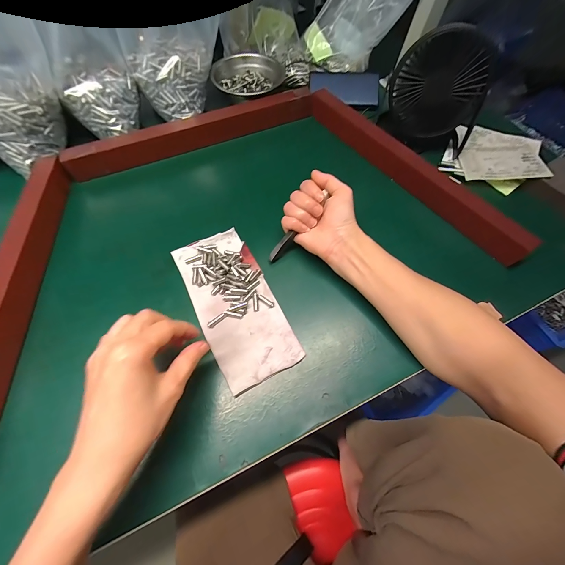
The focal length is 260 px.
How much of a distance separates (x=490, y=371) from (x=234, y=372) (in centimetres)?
23.6

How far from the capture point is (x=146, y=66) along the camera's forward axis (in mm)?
388

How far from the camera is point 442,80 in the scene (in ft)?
1.180

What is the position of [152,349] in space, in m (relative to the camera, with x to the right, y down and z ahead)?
(-0.095, 0.049, 0.190)

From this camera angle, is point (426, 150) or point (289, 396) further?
point (426, 150)

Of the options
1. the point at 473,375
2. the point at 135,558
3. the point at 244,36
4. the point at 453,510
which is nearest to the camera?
the point at 453,510

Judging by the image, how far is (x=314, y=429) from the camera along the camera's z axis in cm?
25.0

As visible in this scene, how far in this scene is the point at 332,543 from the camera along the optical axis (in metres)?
0.431

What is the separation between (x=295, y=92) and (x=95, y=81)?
29.6cm

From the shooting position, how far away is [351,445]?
1.226 feet

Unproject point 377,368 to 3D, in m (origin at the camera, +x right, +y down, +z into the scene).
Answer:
(0.101, 0.092, 0.277)

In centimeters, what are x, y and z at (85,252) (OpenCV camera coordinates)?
(-35.9, -5.4, 47.5)

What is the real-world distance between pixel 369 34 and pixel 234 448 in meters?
0.664

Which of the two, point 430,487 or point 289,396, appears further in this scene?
point 289,396

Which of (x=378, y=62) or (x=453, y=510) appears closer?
(x=453, y=510)

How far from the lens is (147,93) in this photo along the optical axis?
40.6cm

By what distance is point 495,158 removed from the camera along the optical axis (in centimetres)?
40.2

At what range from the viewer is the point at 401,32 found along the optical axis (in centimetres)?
43.9

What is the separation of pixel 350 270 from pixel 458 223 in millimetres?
185

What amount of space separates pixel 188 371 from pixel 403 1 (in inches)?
24.14

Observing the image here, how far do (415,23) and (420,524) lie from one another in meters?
0.637

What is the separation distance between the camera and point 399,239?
439 mm

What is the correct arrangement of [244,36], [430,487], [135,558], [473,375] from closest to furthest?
[430,487], [473,375], [135,558], [244,36]
